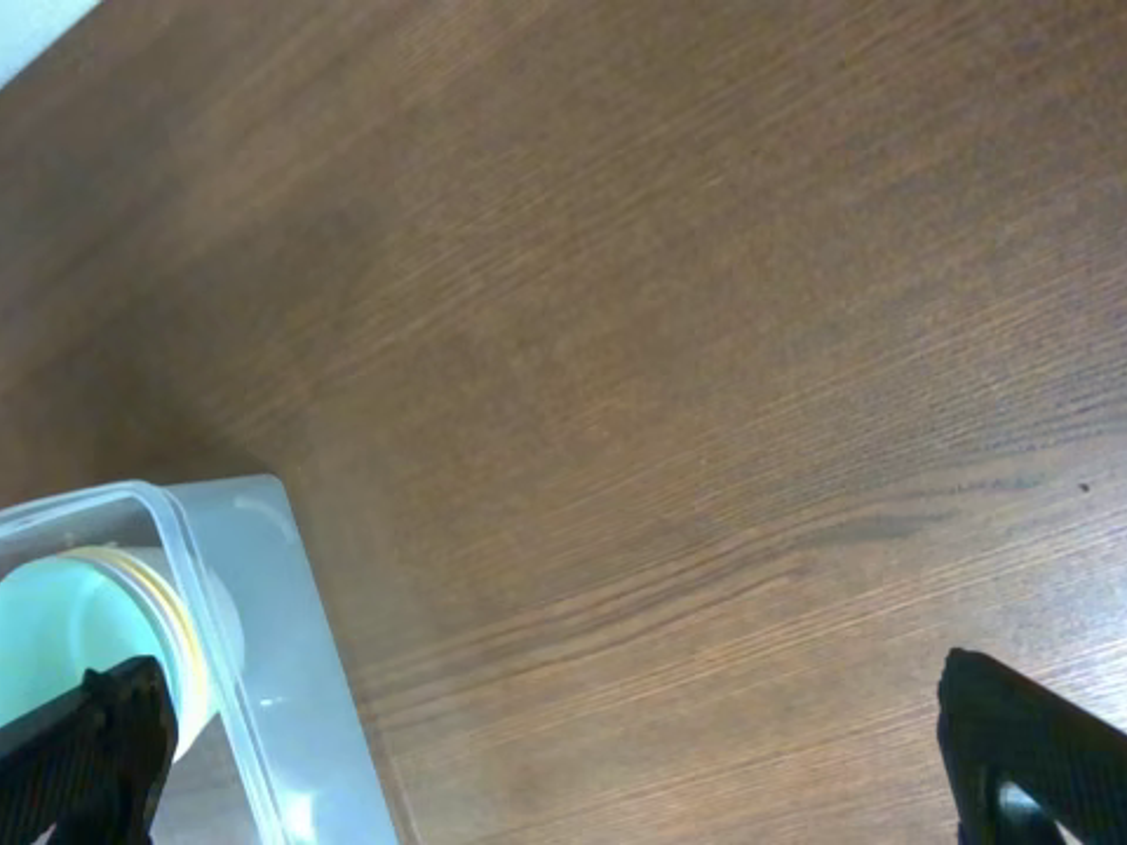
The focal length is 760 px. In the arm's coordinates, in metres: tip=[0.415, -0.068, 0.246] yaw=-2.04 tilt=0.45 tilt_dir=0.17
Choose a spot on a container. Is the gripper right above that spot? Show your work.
Container: pixel (275, 775)
Where the gripper would land: (701, 461)
Gap right in the picture ≈ -0.165 m
Gap up in the picture ≈ -0.130 m
Picture right, in the arm's axes = (cos(yaw), sin(yaw)) = (cos(-2.04), sin(-2.04)) = (-0.452, -0.892)
Picture up, in the arm's axes = (-sin(yaw), cos(yaw)) = (0.892, -0.452)
Move = gap right · picture right + gap up · picture up = -0.165 · (-0.452, -0.892) + (-0.130) · (0.892, -0.452) = (-0.041, 0.206) m
New position = tip + move = (0.415, -0.068) + (-0.041, 0.206) = (0.374, 0.138) m
Distance to move = √((-0.041)² + 0.206²) = 0.210 m
Lined up (within 0.02 m)? 0.210 ≥ 0.02, so no
